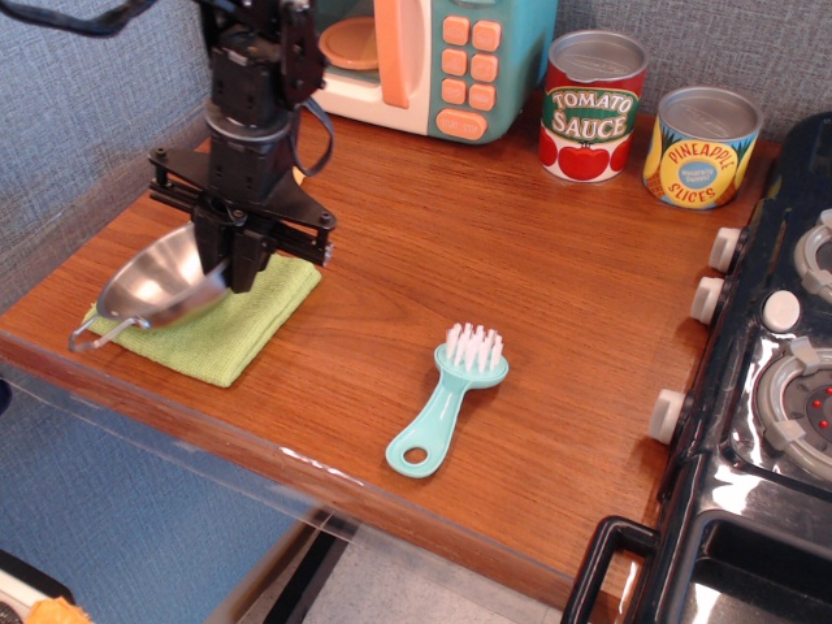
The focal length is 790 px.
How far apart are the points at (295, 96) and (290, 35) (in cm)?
3.7
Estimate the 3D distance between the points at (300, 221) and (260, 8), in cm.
12.0
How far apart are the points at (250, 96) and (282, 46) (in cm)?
3.4
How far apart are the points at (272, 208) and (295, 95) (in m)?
0.063
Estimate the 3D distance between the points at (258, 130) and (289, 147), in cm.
4.5
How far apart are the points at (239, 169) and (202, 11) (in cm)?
7.6
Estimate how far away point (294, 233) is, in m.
0.418
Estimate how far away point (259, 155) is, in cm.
37.6
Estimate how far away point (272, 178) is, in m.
0.403
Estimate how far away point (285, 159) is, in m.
0.411
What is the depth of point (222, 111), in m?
0.367
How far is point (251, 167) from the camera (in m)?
0.383
